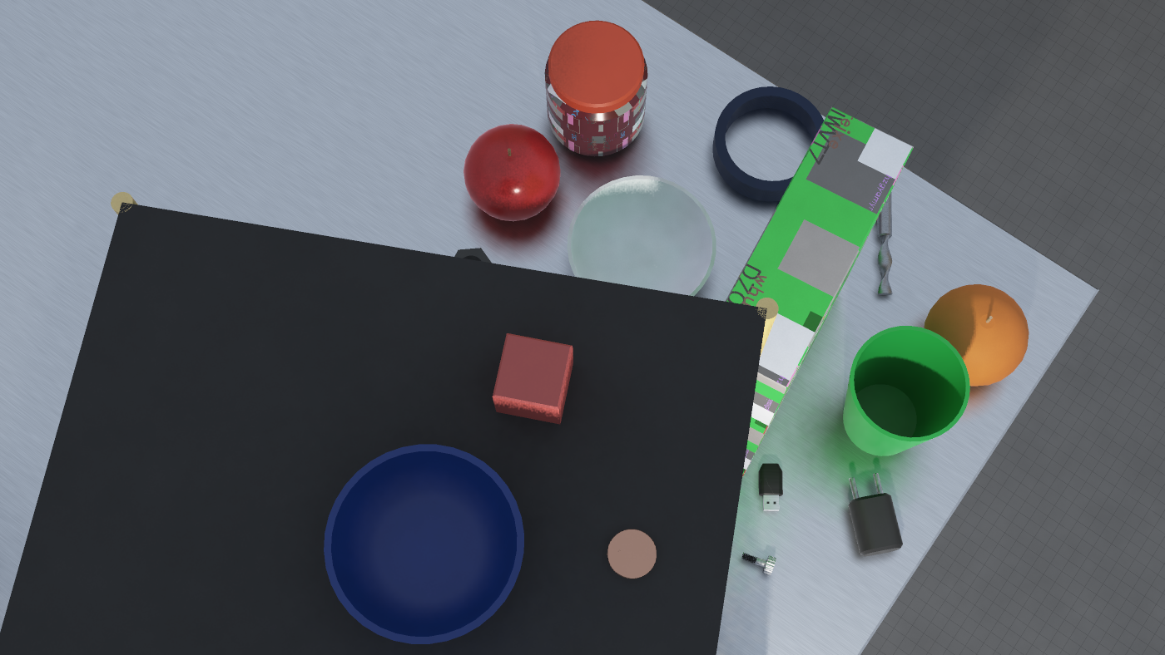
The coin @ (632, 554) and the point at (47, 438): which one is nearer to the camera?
coin @ (632, 554)

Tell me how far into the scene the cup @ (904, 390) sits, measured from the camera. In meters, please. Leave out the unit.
1.183

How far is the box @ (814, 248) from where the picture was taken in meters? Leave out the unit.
0.915

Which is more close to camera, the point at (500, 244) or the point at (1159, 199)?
point at (500, 244)

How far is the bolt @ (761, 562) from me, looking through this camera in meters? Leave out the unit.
1.143

